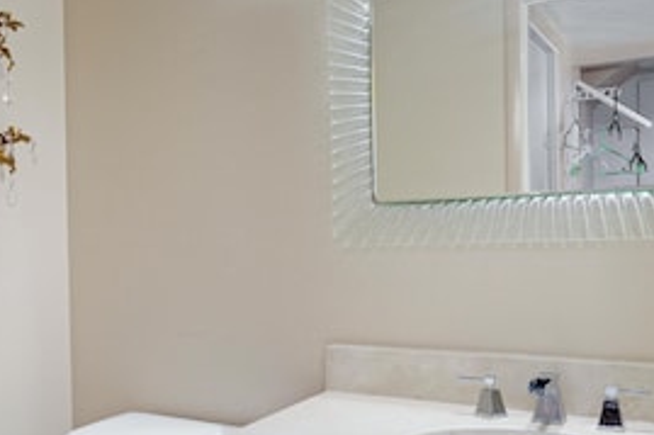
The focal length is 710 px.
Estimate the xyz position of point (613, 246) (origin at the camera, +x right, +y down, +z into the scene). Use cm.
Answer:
(56, 6, 142)

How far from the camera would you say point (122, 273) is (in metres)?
2.00

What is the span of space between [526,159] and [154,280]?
40.9 inches

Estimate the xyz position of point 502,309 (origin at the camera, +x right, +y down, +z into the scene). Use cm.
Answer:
(37, 20, 152)

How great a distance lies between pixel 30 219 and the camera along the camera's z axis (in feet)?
6.49

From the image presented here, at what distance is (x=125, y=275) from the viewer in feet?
6.54

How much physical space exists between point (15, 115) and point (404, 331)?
1219mm

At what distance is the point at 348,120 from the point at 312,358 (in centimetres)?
58

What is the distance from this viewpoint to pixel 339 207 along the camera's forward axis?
1687 millimetres

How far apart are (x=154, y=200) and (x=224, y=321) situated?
0.40m

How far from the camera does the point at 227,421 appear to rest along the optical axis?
1.82 metres

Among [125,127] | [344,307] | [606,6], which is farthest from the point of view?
[125,127]

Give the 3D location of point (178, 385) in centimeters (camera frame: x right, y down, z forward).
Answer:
(-41, 46, 189)

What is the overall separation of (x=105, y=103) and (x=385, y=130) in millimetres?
868

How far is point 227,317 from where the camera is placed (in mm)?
1831

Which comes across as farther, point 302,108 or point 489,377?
point 302,108

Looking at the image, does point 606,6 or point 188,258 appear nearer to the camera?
point 606,6

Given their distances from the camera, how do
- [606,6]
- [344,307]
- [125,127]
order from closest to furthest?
[606,6] < [344,307] < [125,127]

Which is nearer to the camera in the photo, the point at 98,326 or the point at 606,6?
the point at 606,6

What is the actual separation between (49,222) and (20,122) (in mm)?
294

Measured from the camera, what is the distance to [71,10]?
6.87 ft

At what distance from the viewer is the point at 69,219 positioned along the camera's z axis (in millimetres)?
2089

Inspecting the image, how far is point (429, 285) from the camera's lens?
159cm
